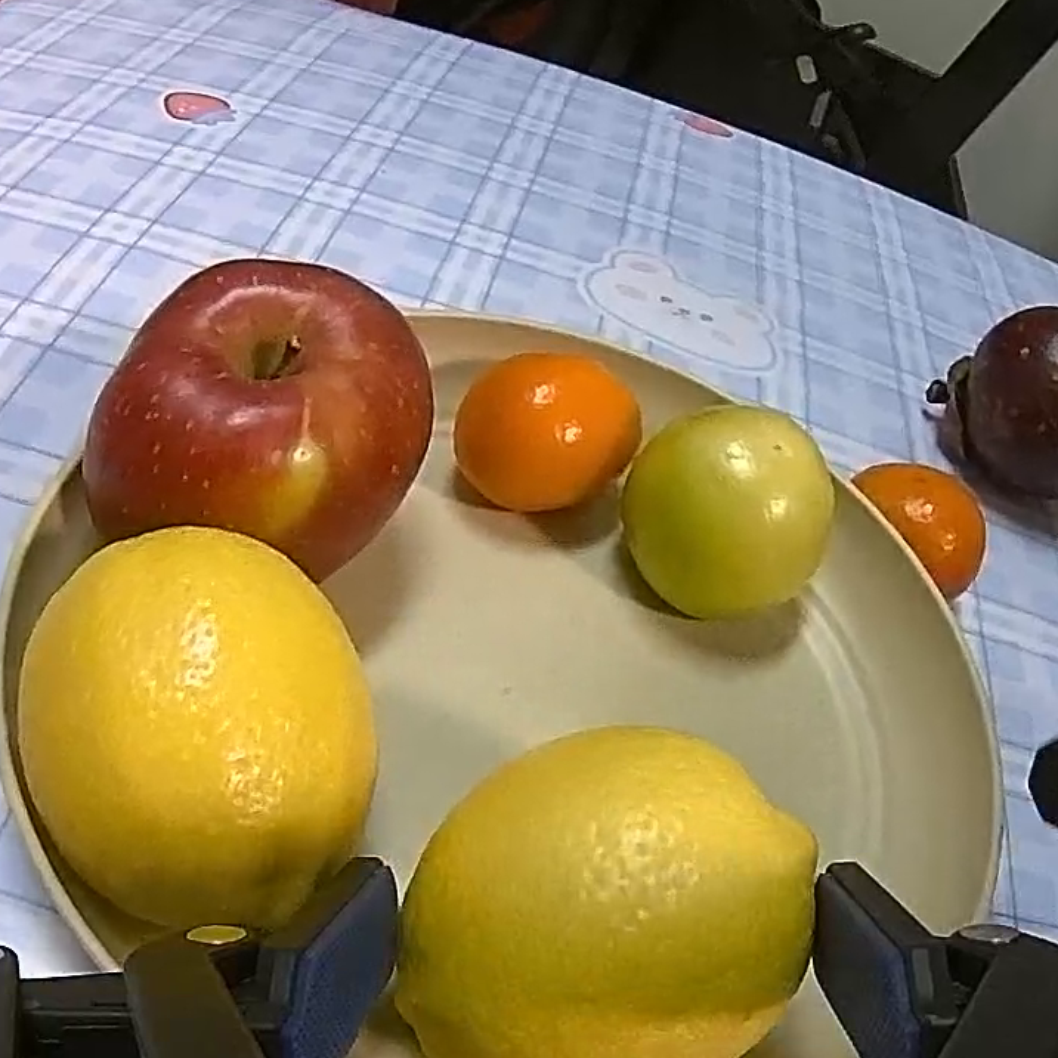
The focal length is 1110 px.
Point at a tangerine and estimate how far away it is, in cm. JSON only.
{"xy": [547, 429], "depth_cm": 23.3}
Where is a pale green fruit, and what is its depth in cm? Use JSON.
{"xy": [727, 509], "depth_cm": 22.3}
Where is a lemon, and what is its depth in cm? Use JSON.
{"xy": [603, 918], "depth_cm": 13.2}
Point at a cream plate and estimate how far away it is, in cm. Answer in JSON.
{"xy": [899, 745], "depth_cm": 23.5}
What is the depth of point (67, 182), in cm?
29.6
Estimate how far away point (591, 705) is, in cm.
22.6
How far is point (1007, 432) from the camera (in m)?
0.306
